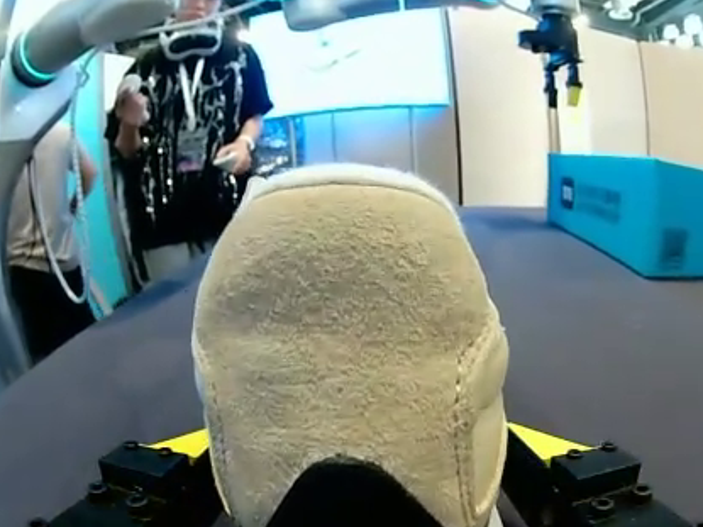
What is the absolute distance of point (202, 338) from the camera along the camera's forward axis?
5.8 cm

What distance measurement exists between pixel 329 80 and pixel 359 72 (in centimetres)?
16.2

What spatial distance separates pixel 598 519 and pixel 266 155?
2.36m

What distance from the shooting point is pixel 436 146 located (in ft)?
6.01

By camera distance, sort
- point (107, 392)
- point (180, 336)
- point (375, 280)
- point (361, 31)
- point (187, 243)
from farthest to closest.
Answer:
point (361, 31)
point (187, 243)
point (180, 336)
point (107, 392)
point (375, 280)

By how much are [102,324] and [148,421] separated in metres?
0.22

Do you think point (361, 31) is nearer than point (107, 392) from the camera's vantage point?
No

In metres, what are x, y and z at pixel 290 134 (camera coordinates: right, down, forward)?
(-0.400, -0.842, 2.198)

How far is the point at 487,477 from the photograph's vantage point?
0.06m

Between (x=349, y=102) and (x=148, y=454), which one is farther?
(x=349, y=102)

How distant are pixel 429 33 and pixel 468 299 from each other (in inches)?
77.87

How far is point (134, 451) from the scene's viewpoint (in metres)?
0.07

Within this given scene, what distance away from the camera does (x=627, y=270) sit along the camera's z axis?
0.34 m

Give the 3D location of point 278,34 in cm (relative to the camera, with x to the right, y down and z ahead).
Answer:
(-40.6, -124.9, 162.4)

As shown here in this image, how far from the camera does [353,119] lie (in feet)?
6.67

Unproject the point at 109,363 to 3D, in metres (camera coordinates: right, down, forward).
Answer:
(-0.209, 0.079, 0.245)

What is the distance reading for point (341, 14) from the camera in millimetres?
605

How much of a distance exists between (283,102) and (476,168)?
110.9cm

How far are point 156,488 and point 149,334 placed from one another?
0.28 m

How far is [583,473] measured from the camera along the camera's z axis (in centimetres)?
5.5

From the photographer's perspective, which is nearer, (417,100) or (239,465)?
(239,465)

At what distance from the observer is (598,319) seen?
0.24m

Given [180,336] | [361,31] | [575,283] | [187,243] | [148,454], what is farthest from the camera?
[361,31]
